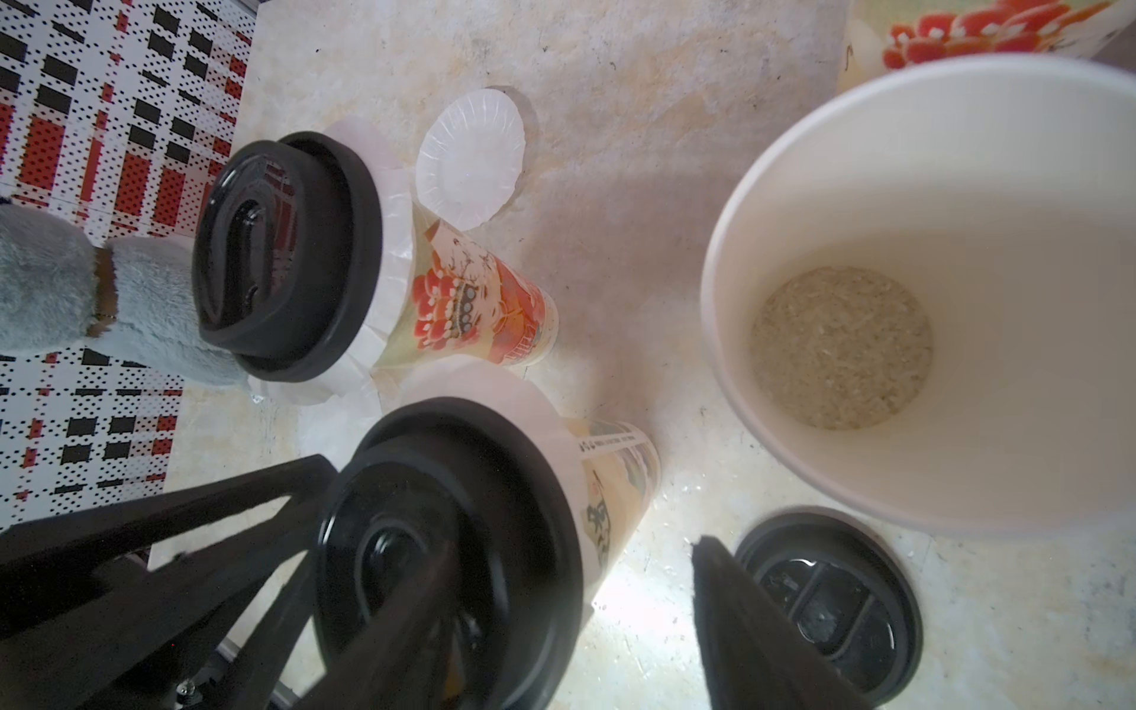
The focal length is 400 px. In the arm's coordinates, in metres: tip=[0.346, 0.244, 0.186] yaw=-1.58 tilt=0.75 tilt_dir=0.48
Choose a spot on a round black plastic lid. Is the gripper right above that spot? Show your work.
Round black plastic lid: pixel (492, 442)
Spot straight below the gripper: (574, 575)
Offset right in the image ≈ -0.020 m
Offset up in the image ≈ 0.030 m
Image right, in the arm's axes = (cos(yaw), sin(yaw)) = (cos(-1.58), sin(-1.58)) = (-0.009, -1.000)
Image up, in the arm's axes = (-sin(yaw), cos(yaw)) = (1.000, -0.009)
Move = offset right · image right + offset up · image up = -0.020 · (-0.009, -1.000) + 0.030 · (1.000, -0.009) = (0.030, 0.020) m
Target = tip + move = (0.346, 0.244) + (0.030, 0.020) = (0.376, 0.264) m
Length of the move = √(0.030² + 0.020²) = 0.036 m
Lined up (within 0.02 m)? 0.036 ≥ 0.02, so no
